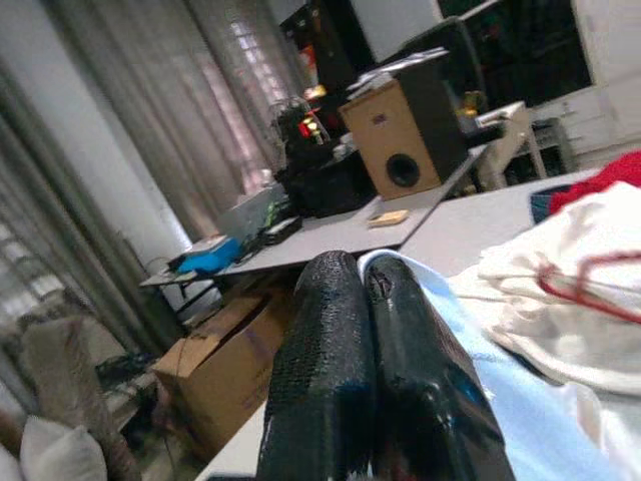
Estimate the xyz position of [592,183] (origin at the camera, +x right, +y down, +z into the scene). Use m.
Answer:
(0.363, -0.080, 0.548)

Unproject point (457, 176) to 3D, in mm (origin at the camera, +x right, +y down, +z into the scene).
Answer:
(382, -189, 1170)

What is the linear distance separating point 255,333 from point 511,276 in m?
0.92

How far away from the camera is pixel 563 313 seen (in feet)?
1.45

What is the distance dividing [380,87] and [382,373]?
1.14 m

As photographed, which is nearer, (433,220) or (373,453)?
(373,453)

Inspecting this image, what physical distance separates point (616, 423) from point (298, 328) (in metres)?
0.41

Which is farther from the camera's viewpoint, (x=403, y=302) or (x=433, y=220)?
(x=433, y=220)

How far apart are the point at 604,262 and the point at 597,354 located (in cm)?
9.7

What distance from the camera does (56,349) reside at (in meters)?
1.01

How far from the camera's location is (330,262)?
0.284ft

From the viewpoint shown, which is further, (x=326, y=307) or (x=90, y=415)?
(x=90, y=415)

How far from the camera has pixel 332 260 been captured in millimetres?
88

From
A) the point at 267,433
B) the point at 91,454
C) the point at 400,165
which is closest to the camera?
the point at 267,433

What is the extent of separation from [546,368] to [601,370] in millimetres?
47

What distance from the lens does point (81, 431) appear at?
96.2 centimetres

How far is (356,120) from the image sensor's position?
1200 mm

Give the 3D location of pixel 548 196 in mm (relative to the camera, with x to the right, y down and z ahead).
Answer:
(353, -72, 639)

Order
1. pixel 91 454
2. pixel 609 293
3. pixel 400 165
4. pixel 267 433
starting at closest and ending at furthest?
pixel 267 433, pixel 609 293, pixel 91 454, pixel 400 165

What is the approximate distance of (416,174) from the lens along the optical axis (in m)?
1.18

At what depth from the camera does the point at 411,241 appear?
0.91m

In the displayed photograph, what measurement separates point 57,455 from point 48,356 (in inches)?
9.60

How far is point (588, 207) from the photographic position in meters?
0.42
